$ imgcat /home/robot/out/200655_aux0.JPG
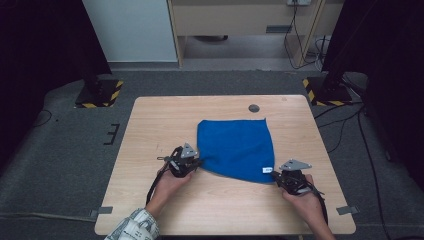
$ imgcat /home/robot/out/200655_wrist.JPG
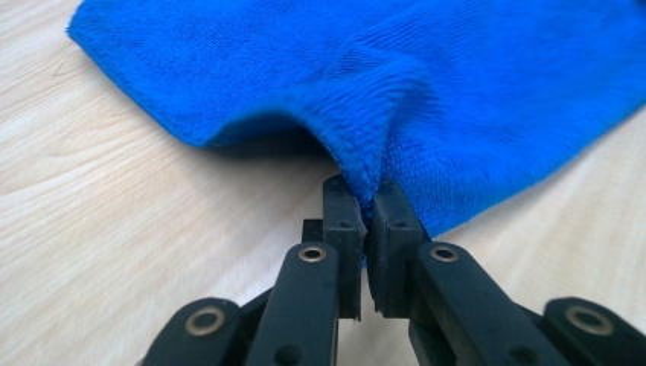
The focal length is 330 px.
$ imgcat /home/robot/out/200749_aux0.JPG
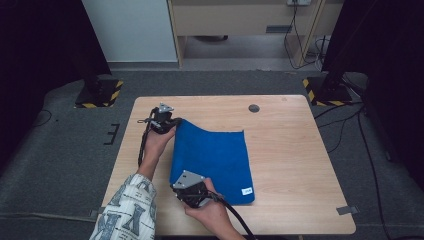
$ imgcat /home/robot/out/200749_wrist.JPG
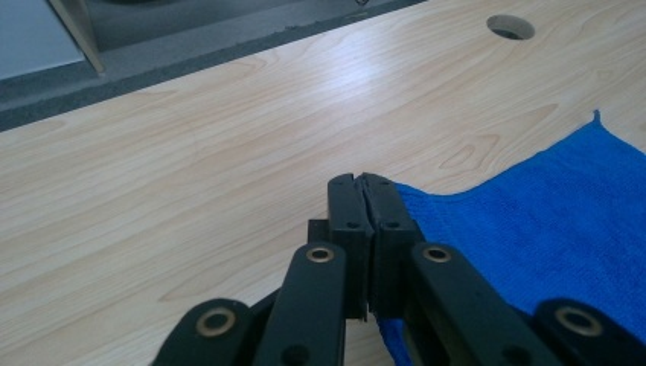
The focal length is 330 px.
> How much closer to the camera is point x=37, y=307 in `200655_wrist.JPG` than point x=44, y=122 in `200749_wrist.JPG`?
13.3 centimetres
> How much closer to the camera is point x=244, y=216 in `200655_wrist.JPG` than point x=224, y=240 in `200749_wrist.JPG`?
6.4 centimetres
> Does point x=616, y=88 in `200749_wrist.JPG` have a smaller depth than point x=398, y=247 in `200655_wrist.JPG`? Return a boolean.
false
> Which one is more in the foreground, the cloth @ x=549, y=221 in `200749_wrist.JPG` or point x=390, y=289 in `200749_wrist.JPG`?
point x=390, y=289 in `200749_wrist.JPG`
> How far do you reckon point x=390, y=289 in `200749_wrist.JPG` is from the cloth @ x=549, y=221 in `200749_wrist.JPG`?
18.0 centimetres
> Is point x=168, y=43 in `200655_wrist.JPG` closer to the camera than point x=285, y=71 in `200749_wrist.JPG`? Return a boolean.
true
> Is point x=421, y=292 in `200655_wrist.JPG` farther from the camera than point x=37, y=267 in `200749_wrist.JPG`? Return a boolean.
false
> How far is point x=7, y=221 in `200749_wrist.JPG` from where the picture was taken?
20.3 centimetres
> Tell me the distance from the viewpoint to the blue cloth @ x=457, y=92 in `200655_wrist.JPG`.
15.8 centimetres
